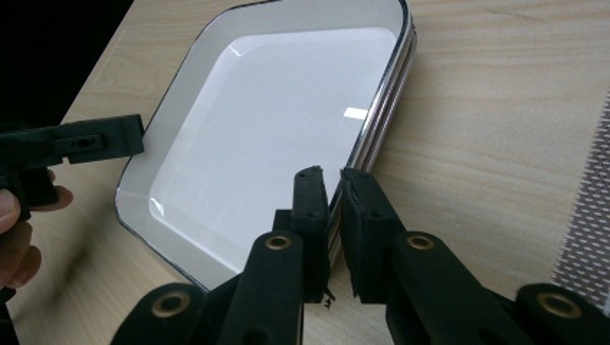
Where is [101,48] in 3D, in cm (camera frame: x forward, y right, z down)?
(44.8, -29.3, -17.9)

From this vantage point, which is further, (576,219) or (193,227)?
(193,227)

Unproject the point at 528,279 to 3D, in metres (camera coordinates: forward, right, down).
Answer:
(0.098, 0.071, 0.034)

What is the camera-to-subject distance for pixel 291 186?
15.6cm

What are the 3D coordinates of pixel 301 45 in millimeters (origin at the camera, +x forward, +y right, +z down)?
(190, -2, -77)

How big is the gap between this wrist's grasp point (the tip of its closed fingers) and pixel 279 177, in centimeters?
5.6

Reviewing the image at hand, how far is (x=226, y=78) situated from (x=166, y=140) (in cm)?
6.0

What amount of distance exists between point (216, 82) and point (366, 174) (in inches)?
6.45

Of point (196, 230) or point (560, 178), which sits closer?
point (560, 178)

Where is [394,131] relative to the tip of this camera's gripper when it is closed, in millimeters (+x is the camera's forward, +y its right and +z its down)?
(31, 33, -25)

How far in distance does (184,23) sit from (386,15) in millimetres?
234

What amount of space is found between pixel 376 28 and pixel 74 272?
280 mm

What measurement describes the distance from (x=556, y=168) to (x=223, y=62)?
200 millimetres

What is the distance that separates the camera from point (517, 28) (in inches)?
5.15

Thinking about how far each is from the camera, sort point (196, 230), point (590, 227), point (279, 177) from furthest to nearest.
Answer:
point (196, 230), point (279, 177), point (590, 227)

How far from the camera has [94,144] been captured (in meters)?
0.17

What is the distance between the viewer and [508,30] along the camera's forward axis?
0.13m

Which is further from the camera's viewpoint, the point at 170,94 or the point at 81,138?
the point at 170,94

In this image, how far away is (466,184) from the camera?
119 millimetres

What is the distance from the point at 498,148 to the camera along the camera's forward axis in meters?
0.12

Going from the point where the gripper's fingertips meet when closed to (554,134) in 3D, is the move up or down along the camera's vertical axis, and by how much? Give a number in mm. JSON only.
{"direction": "up", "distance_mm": 20}

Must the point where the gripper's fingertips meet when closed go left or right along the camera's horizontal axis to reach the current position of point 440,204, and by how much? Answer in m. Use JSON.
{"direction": "right", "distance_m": 0.044}

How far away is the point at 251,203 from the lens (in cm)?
16.8

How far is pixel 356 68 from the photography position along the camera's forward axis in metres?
0.16

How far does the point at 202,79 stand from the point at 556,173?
208mm

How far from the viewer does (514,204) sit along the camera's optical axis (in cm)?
10.8

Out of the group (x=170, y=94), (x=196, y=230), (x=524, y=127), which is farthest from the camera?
(x=170, y=94)
